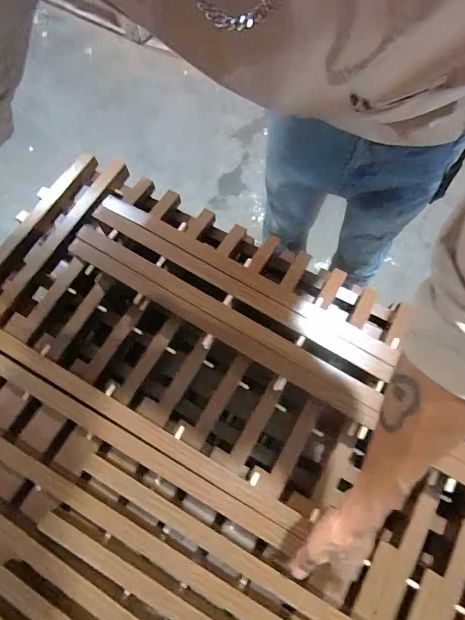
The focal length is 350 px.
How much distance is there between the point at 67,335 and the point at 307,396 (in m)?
0.42

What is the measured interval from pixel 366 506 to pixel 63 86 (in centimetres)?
196.3

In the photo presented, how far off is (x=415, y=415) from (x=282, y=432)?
33.1 cm

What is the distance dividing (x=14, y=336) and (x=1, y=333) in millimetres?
20

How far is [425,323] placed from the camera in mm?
274

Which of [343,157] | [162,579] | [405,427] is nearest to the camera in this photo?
[405,427]

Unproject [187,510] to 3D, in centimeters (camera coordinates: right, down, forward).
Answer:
(-6.7, 29.8, 51.5)

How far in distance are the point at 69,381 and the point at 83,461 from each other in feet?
0.40

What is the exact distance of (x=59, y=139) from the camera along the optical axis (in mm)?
1527

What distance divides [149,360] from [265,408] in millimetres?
210

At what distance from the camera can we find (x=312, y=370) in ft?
1.68

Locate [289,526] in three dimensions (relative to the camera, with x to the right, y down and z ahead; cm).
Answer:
(7.7, 29.6, 47.5)

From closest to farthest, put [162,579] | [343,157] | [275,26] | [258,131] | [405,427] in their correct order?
1. [275,26]
2. [405,427]
3. [162,579]
4. [343,157]
5. [258,131]

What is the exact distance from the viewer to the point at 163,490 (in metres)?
0.52

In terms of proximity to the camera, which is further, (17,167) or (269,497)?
(17,167)

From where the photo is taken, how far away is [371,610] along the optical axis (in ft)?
1.55

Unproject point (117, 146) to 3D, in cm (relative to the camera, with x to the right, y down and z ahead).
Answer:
(-51.9, -74.0, 156.7)

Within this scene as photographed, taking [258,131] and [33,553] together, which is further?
[258,131]

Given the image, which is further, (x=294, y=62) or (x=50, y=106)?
(x=50, y=106)

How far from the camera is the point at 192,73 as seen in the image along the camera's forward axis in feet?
5.04

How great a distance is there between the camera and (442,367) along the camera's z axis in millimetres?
263

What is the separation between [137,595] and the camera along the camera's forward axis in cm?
47.4

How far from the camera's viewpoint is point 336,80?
231mm
